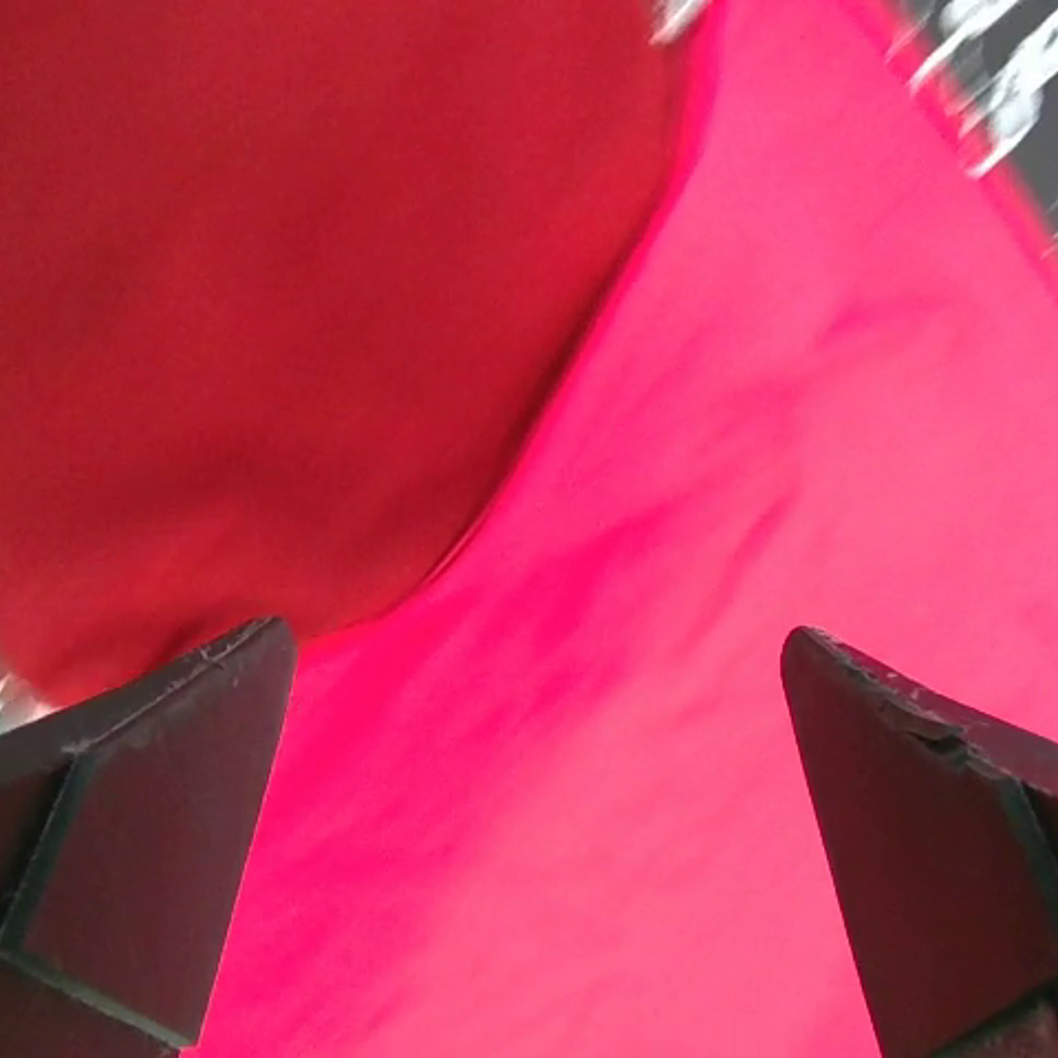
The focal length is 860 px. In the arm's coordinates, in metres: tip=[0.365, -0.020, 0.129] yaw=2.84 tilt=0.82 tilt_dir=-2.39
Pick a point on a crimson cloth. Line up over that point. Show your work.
Crimson cloth: pixel (836, 417)
Spot straight below the gripper: (374, 553)
Offset right in the image ~ 0.196 m
Offset up in the image ~ 0.035 m
Image right, in the arm's axes = (cos(yaw), sin(yaw)) = (cos(2.84), sin(2.84)) = (-0.955, 0.297)
Image up, in the arm's axes = (-sin(yaw), cos(yaw)) = (-0.297, -0.955)
Move = offset right * image right + offset up * image up = 0.196 * (-0.955, 0.297) + 0.035 * (-0.297, -0.955) = (-0.198, 0.025) m
Goal = tip + move = (0.365, -0.020) + (-0.198, 0.025) = (0.167, 0.005) m
Length of the move = sqrt((-0.198)**2 + 0.025**2) = 0.200 m
Lined up before the move (within 0.02 m)? 0.200 >= 0.02, so no
